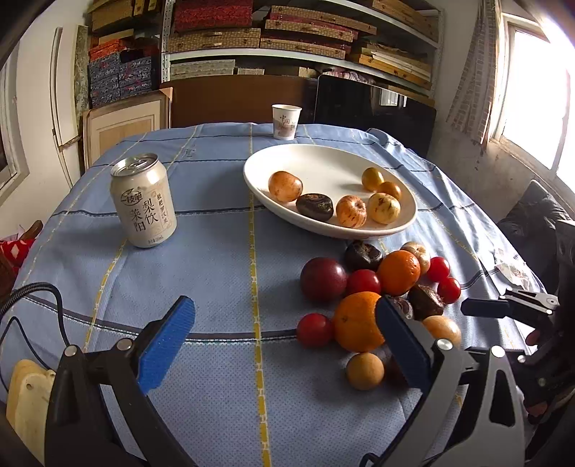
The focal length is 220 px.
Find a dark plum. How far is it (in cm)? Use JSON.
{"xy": [323, 278], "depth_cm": 17.2}
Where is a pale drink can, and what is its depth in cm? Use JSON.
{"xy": [144, 205], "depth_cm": 17.7}
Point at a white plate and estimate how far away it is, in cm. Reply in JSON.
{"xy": [323, 230], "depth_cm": 21.7}
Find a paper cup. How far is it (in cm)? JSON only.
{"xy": [286, 121], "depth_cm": 47.7}
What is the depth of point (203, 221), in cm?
25.3
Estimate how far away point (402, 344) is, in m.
0.075
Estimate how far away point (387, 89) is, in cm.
108.3
